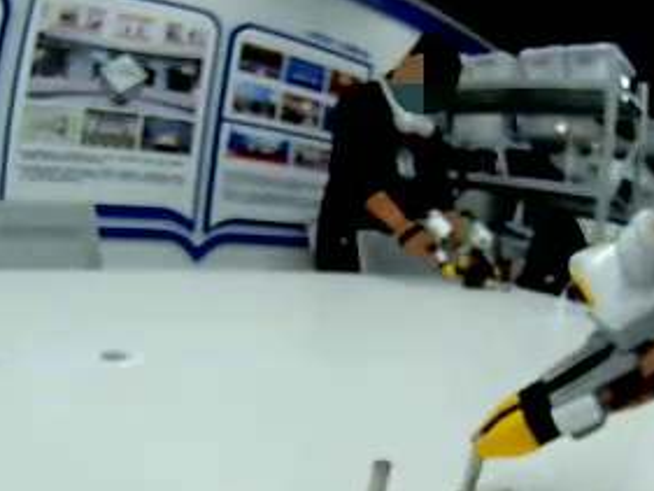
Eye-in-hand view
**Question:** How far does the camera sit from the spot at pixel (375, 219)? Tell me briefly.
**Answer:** 164.4 cm from the camera.

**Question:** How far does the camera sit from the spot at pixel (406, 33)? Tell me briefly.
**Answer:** 309.5 cm from the camera.

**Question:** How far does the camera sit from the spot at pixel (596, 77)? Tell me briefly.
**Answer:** 217.6 cm from the camera.

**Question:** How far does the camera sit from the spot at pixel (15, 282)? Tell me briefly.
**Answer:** 81.6 cm from the camera.

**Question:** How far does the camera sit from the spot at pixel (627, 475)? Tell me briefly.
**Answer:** 37.6 cm from the camera.

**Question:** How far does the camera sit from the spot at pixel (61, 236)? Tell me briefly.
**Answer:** 108.7 cm from the camera.

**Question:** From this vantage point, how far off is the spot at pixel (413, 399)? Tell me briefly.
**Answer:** Approximately 53.6 cm.

